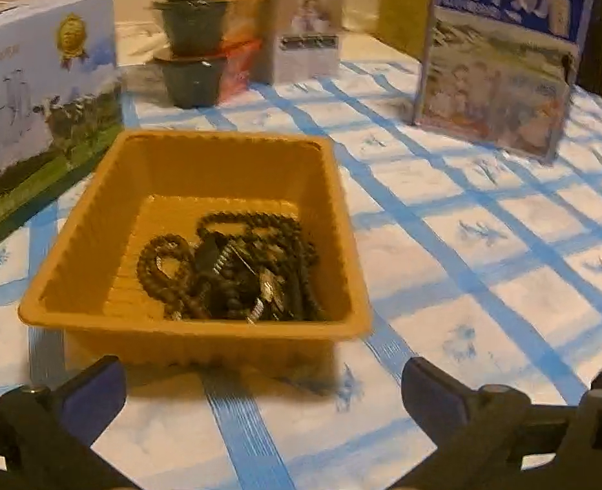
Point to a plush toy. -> Plush toy not visible
